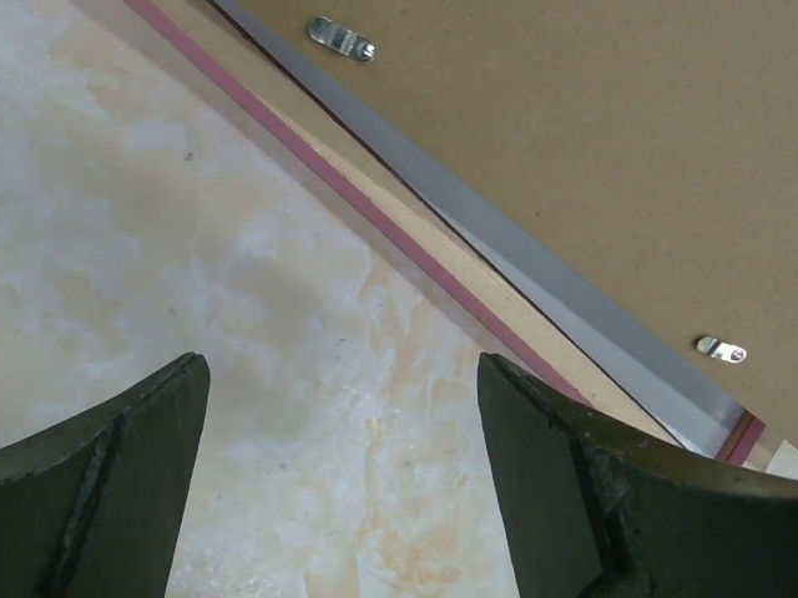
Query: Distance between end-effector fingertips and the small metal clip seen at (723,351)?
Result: 18.8 cm
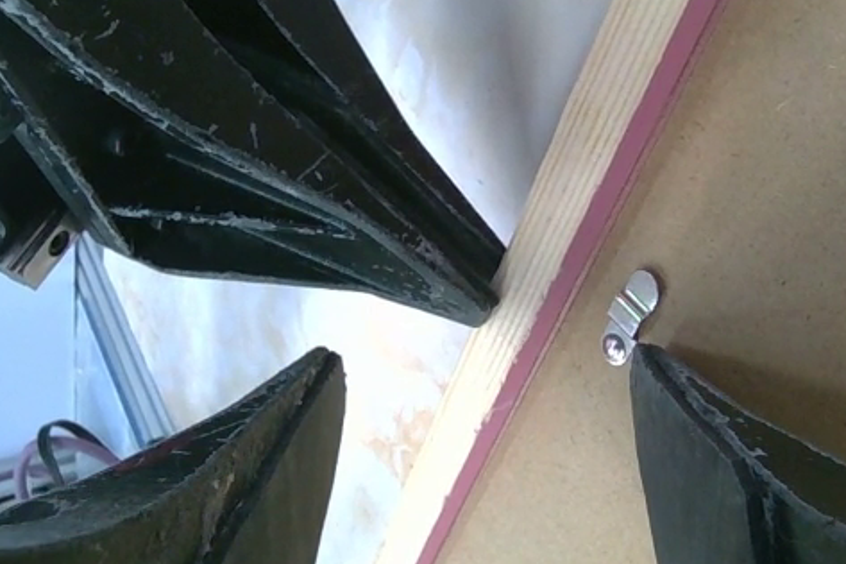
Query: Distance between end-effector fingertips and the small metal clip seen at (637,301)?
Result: 3.1 cm
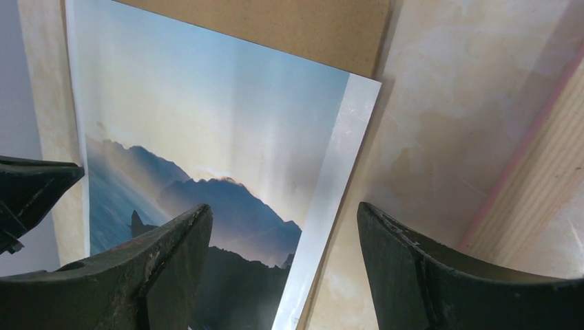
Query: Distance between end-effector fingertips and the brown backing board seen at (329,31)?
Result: 8.8 cm
